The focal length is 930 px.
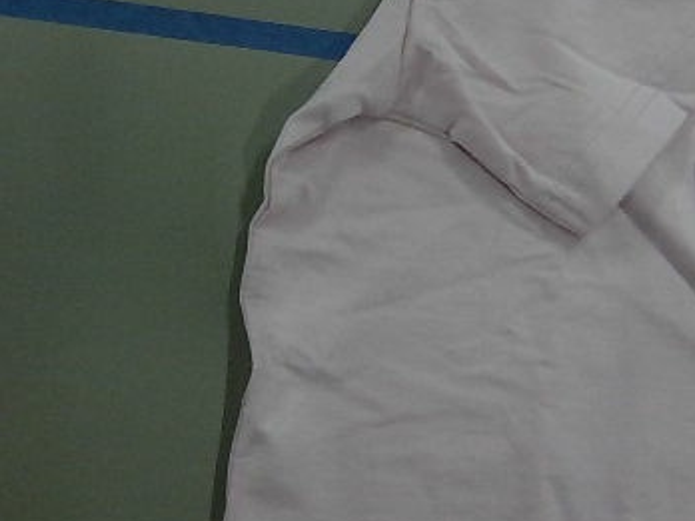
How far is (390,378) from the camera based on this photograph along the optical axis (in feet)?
0.960

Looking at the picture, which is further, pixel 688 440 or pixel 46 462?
pixel 688 440

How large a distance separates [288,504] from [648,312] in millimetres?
131

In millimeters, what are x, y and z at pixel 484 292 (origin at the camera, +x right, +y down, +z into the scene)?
(44, 10, 300)

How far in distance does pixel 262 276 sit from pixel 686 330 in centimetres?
14.1

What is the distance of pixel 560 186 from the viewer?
306mm

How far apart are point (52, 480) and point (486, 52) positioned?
18.9 cm

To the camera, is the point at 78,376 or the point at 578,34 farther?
the point at 578,34

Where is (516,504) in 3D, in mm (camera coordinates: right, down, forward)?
(53, 76, 294)

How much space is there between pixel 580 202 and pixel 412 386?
0.271ft

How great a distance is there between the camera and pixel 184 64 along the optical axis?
296 millimetres

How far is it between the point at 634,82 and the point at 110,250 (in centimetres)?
18.3

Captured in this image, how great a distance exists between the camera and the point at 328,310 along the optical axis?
291mm

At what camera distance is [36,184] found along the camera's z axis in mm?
286

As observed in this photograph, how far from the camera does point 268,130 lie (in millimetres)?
298

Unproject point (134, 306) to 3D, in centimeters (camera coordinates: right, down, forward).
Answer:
(-6.4, 1.4, 28.7)

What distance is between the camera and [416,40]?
30.0cm

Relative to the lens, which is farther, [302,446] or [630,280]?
[630,280]

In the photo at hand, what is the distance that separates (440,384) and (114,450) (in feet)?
0.328

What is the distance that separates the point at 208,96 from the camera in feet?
0.971

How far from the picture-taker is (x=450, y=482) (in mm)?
293
